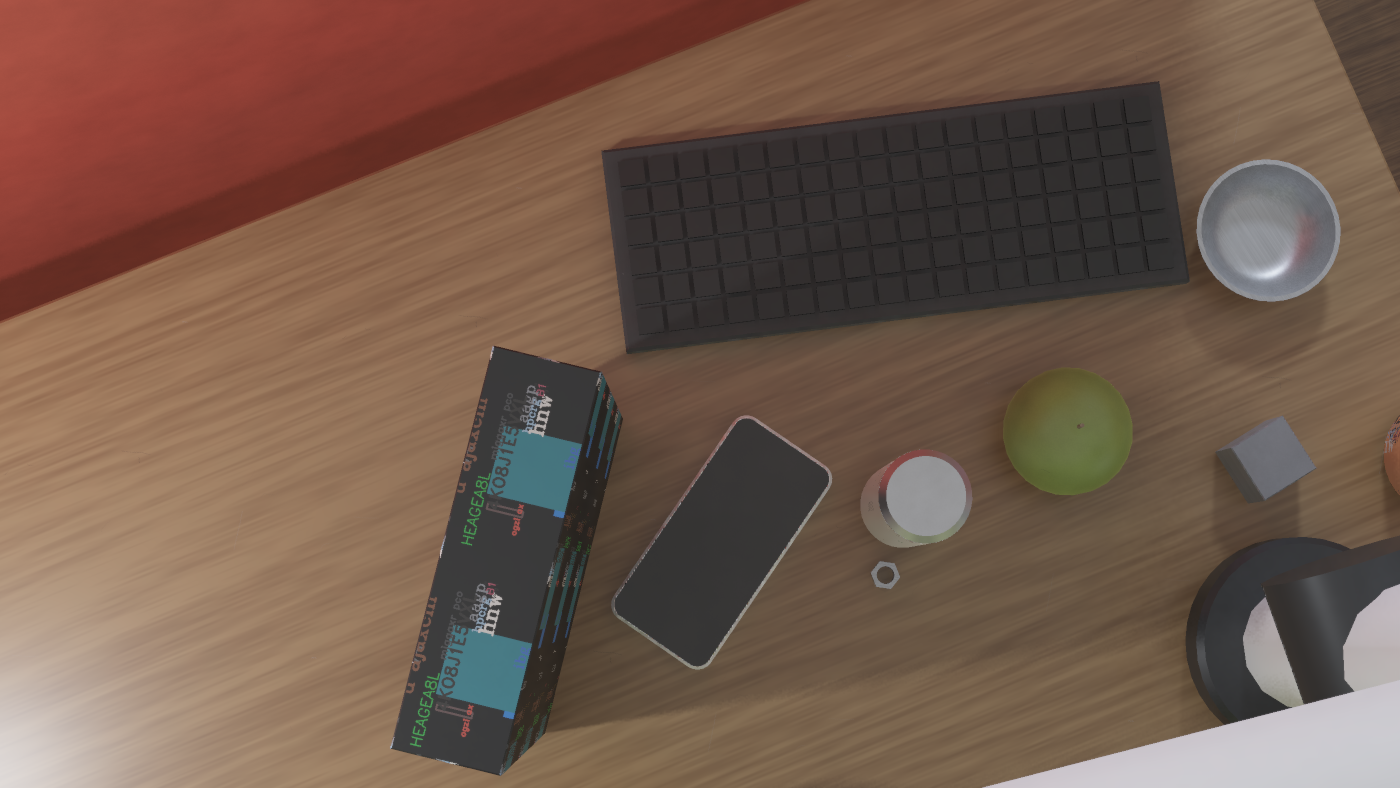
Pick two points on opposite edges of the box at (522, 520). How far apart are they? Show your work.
Actual size ≈ 20.1 cm
Endpoints: (461, 765), (562, 362)
Size in pixels = √((562 − 461)² + (765 − 362)²) = 415 px
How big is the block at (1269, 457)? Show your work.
Actual size ≈ 4.6 cm
Endpoints: (1233, 480), (1297, 440)
Size in pixels = √((1297 − 1233)² + (480 − 440)²) = 75 px
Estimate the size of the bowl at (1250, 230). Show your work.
Actual size ≈ 8.7 cm
Endpoints: (1197, 230), (1339, 230)
Size in pixels = 1339 − 1197 = 142 px
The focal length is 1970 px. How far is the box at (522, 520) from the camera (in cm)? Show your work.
Depth = focal length × actual size ÷ size in pixels = 1970 × 20.1 ÷ 415 = 95.4 cm
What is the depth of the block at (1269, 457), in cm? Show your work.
Depth = focal length × actual size ÷ size in pixels = 1970 × 4.6 ÷ 75 = 120.8 cm
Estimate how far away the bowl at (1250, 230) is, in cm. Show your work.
Depth = focal length × actual size ÷ size in pixels = 1970 × 8.7 ÷ 142 = 120.7 cm
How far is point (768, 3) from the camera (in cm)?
150.0
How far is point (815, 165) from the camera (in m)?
1.248
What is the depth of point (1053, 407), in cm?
117.8
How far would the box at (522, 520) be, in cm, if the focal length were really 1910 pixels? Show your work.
Depth = focal length × actual size ÷ size in pixels = 1910 × 20.1 ÷ 415 = 92.5 cm
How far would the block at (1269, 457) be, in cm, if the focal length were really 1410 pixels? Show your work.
Depth = focal length × actual size ÷ size in pixels = 1410 × 4.6 ÷ 75 = 86.5 cm
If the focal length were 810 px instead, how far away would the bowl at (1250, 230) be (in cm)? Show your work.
Depth = focal length × actual size ÷ size in pixels = 810 × 8.7 ÷ 142 = 49.6 cm
